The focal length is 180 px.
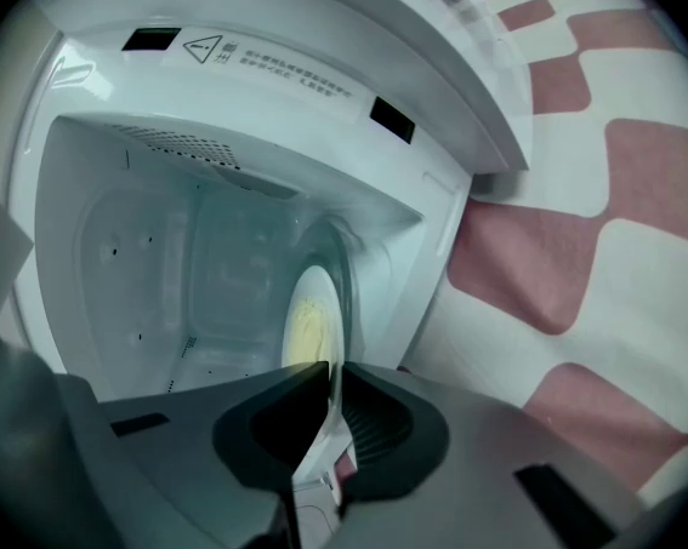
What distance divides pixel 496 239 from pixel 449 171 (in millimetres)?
50

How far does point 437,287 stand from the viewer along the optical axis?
12.5 centimetres

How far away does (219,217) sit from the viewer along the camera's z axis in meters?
0.245

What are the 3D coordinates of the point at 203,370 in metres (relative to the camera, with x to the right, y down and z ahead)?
(-0.234, 0.161, 0.239)

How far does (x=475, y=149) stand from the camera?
7.0 centimetres

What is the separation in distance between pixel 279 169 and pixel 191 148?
0.051 meters

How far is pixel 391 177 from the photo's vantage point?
0.070 m

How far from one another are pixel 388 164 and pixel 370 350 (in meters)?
0.099

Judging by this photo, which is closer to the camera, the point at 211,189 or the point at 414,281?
the point at 414,281

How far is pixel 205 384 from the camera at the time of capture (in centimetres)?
22.2

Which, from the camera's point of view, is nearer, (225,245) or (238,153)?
(238,153)

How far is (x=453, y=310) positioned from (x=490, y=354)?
37 millimetres

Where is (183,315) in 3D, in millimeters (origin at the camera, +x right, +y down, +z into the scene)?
(-270, 70, 246)

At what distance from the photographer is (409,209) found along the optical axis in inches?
3.17

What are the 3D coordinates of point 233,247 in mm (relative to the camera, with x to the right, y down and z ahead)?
(-182, -44, 274)

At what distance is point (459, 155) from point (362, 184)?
6.1 cm

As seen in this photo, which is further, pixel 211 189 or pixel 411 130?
pixel 211 189

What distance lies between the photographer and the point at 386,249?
4.31 inches

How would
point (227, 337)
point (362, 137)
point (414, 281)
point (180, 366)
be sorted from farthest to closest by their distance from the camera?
point (227, 337)
point (180, 366)
point (414, 281)
point (362, 137)

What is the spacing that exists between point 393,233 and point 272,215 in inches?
9.43

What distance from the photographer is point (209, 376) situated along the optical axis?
0.782 ft

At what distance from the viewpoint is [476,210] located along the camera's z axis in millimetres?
105

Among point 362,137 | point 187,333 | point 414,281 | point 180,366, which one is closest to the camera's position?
point 362,137
